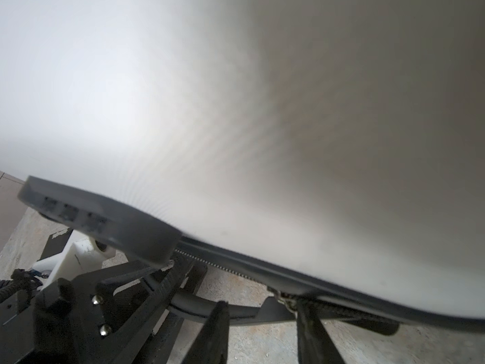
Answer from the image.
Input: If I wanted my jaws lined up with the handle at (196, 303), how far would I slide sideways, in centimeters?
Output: 4.0 to the left
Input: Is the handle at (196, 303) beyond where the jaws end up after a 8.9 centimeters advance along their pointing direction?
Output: No.
